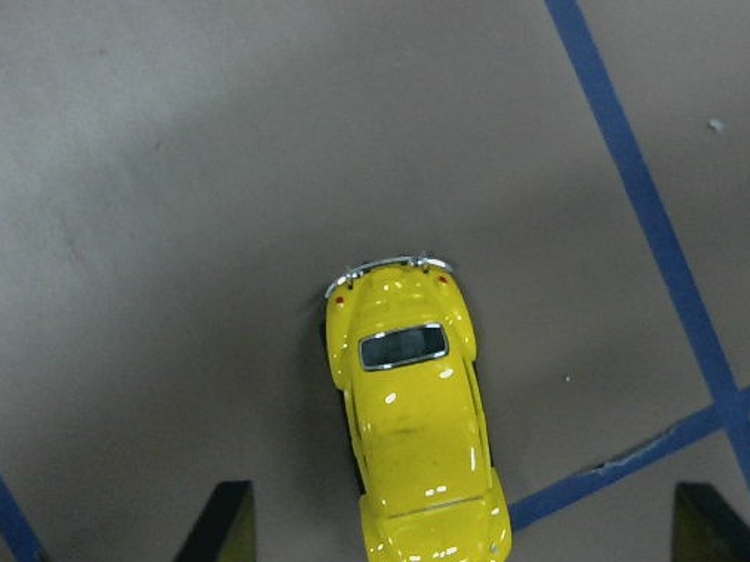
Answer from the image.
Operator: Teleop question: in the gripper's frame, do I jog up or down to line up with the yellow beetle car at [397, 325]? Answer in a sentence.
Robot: In gripper coordinates, pointing straight at the yellow beetle car at [397, 325] requires the gripper to move up.
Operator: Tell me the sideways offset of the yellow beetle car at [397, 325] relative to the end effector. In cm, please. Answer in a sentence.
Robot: The off-center distance of the yellow beetle car at [397, 325] from the gripper centerline is 1.4 centimetres to the left.
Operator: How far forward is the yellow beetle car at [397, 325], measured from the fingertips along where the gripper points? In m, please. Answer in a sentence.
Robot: The axial distance from the jaws to the yellow beetle car at [397, 325] is 0.037 metres.
